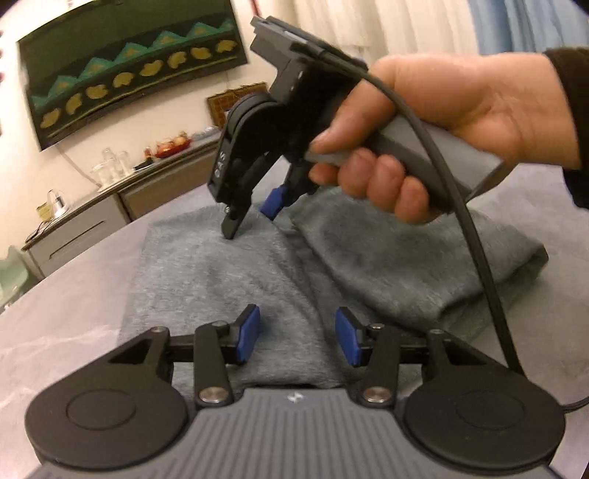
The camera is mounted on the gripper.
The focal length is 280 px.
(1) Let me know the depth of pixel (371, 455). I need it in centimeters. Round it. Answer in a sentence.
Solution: The distance from the camera to pixel (371, 455) is 4 cm.
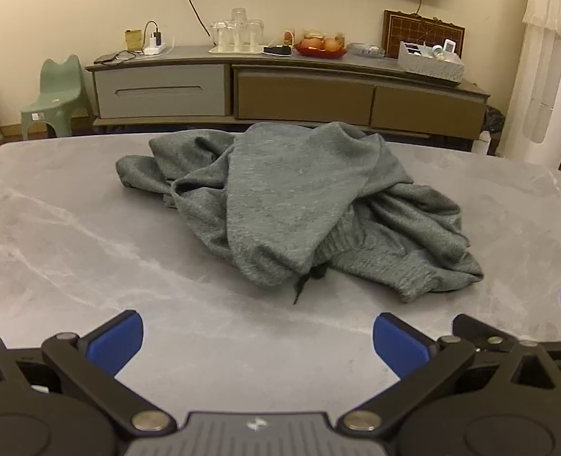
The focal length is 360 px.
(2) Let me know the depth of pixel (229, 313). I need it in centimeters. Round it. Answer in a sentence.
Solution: The distance from the camera to pixel (229, 313) is 30 cm.
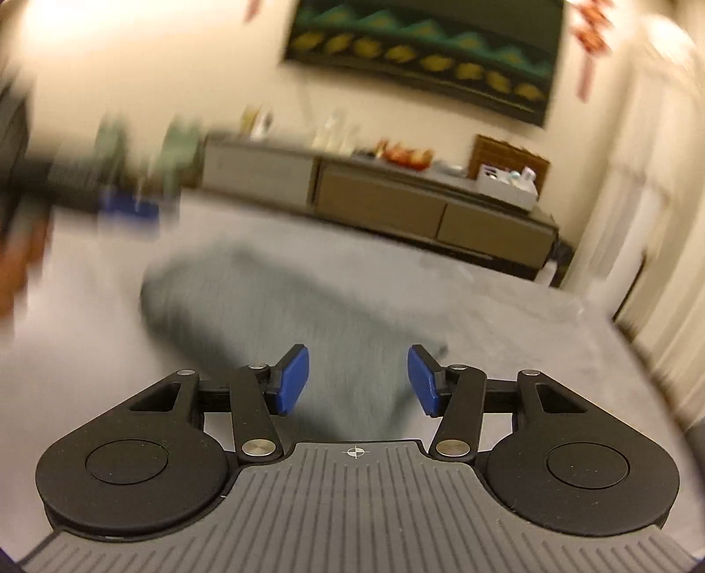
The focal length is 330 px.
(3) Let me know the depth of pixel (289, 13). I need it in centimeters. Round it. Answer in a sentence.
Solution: The distance from the camera to pixel (289, 13) is 129 cm.
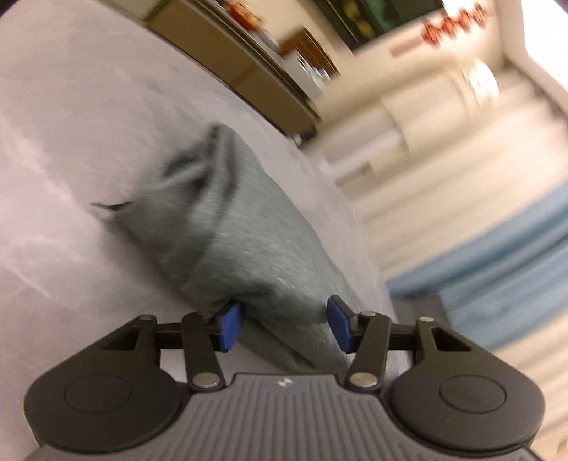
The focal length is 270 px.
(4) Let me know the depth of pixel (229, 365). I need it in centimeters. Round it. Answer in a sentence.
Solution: The distance from the camera to pixel (229, 365) is 15 cm.
